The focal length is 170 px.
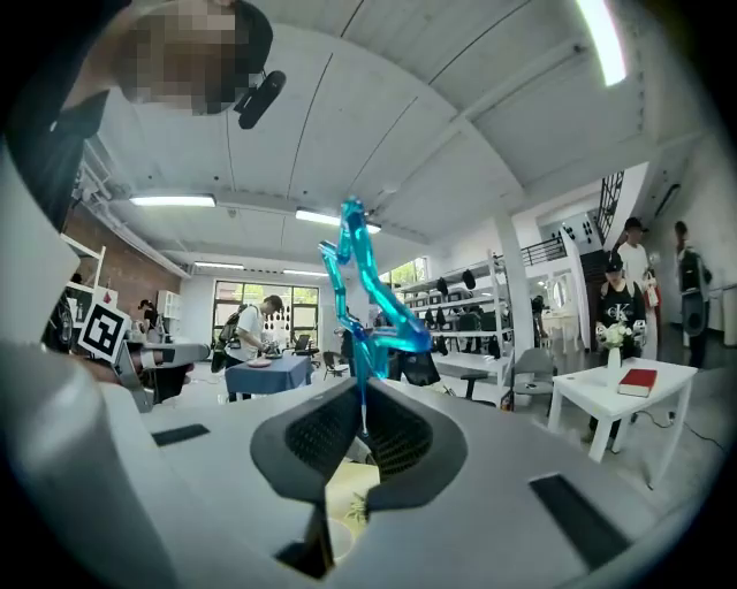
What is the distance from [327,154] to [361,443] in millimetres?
2349

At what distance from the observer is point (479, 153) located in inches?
55.00

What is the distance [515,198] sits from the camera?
185.7 centimetres

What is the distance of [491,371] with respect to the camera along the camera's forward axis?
1605mm

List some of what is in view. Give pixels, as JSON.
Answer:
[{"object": "star stick", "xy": [366, 295]}]

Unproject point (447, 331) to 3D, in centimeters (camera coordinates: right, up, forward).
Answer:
(118.4, -58.5, 243.1)

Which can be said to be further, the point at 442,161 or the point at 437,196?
the point at 437,196

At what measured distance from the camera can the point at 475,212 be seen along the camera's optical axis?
243.0cm

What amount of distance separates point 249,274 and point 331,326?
10.771 feet

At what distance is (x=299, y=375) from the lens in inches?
64.91

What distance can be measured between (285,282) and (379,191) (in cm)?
475.2

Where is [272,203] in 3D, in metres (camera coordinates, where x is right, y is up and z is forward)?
(-1.276, 1.202, 2.017)

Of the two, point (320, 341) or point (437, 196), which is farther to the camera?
point (320, 341)

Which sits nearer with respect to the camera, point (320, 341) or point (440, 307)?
point (440, 307)

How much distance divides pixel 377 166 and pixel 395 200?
2.275 feet

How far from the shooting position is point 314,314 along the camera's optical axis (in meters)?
6.018

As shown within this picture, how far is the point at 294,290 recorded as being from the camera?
5.862m

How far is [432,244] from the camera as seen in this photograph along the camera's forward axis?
3.244 metres
